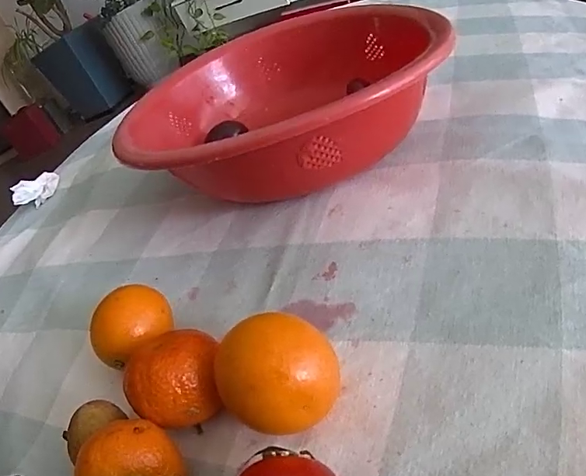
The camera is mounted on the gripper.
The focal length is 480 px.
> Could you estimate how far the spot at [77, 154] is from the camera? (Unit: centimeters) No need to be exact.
Its depth is about 48 cm.
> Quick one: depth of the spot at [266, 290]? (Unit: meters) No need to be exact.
Estimated at 0.21 m.
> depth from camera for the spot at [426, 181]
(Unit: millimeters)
The depth is 224 mm.
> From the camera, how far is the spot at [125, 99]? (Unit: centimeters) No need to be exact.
About 256 cm from the camera.
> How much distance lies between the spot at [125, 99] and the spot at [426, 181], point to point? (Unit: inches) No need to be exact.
My estimate is 105 in.
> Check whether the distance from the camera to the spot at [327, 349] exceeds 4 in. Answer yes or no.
Yes
